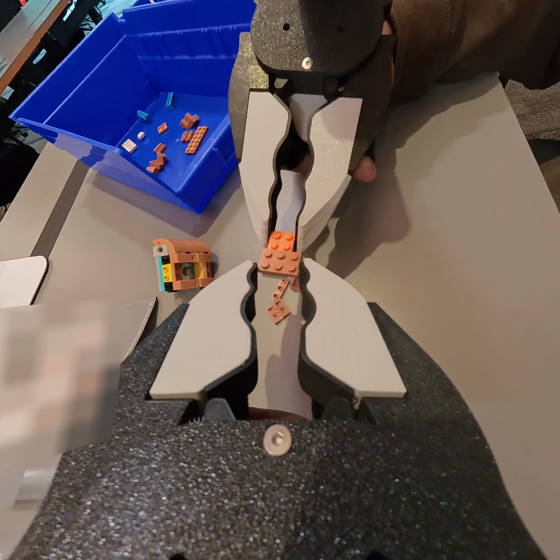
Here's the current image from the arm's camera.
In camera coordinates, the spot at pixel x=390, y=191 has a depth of 22cm.
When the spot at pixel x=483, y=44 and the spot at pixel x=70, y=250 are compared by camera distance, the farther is the spot at pixel x=70, y=250.
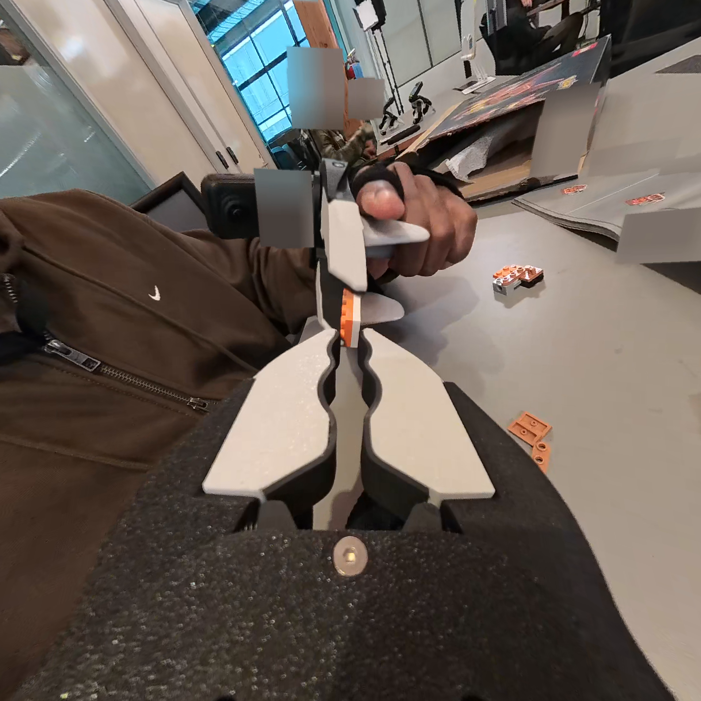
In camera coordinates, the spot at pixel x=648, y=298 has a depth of 20cm.
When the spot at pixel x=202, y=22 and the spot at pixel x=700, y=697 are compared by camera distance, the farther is the spot at pixel x=202, y=22.
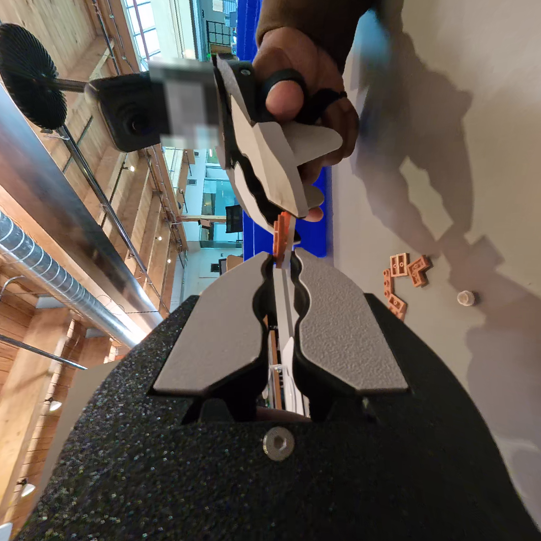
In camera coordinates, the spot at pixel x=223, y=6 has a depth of 499cm.
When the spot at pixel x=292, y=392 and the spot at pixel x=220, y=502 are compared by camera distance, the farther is the spot at pixel x=292, y=392.
